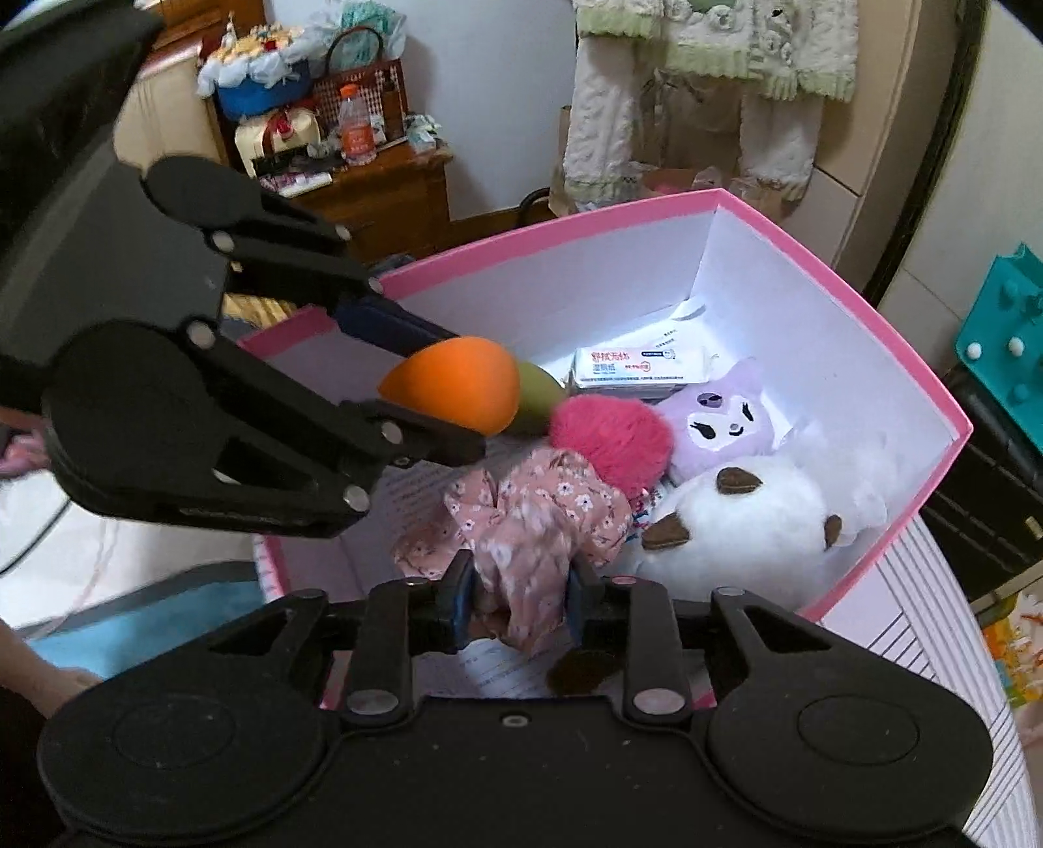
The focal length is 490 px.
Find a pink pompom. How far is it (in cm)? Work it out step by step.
Pixel: (613, 438)
Edge pixels: (564, 400), (665, 471)
Apparent size = √((665 − 564)² + (471 − 400)²) = 123 px
Real size ≈ 6.0 cm
Distance from the camera = focal length × real size / apparent size = 490 × 6.0 / 123 = 23.9 cm
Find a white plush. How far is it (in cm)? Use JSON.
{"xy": [737, 522], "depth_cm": 16.3}
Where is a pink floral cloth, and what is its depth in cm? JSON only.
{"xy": [535, 516], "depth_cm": 13.3}
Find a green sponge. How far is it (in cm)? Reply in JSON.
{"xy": [538, 398], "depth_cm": 25.8}
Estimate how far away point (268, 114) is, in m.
0.737
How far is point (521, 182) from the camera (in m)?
1.344
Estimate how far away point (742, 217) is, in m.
0.245
